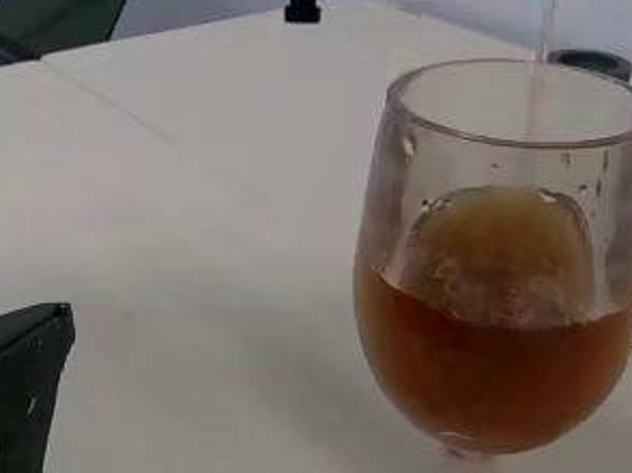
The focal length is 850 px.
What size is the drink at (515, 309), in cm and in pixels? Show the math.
Physical size ≈ 5.8 cm
Edge pixels: (385, 388), (591, 264)
Size in the image = sqrt((591 - 385)^2 + (388 - 264)^2) = 240 px
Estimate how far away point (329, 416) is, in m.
0.34
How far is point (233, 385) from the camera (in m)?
0.36
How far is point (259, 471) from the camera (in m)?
0.32
